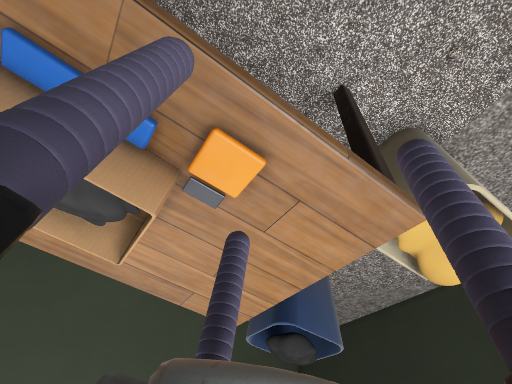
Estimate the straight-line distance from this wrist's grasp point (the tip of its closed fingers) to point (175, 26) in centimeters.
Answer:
36.9

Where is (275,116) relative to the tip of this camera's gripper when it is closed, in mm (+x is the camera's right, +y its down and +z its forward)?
(24, -117, 318)

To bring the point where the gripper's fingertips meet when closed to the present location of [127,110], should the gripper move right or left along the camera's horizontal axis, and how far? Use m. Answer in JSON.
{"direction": "left", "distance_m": 0.042}

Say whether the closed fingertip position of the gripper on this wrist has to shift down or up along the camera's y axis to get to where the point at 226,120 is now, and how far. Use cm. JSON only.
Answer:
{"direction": "up", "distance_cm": 11.4}

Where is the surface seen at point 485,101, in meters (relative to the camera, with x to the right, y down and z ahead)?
(0.999, -0.394, 1.120)

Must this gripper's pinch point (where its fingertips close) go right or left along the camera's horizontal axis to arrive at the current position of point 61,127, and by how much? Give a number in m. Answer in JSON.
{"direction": "left", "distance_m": 0.046}

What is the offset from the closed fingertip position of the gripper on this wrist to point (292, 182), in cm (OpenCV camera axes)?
(6.7, -0.3, 40.6)

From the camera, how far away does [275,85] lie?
117.7 centimetres

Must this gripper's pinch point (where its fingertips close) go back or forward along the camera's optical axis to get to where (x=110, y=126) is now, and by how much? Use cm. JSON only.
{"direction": "back", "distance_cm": 8.3}

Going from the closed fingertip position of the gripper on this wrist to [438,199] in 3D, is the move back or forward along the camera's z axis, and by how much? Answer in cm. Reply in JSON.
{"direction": "back", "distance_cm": 5.0}

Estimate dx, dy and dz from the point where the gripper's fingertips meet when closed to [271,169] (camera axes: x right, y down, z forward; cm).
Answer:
(2.2, -2.9, 39.1)

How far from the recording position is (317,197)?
564 millimetres

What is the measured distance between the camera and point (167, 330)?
226.6 cm

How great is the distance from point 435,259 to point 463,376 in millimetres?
1234

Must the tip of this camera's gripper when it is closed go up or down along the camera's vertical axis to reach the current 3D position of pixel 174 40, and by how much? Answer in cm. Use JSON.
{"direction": "up", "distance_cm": 4.0}

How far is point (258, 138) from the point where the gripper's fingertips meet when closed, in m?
0.36

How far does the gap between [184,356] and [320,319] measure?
52.07 inches

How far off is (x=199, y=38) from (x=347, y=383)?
9.100 feet

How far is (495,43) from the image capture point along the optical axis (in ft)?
3.23

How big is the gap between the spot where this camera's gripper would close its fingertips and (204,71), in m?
0.35
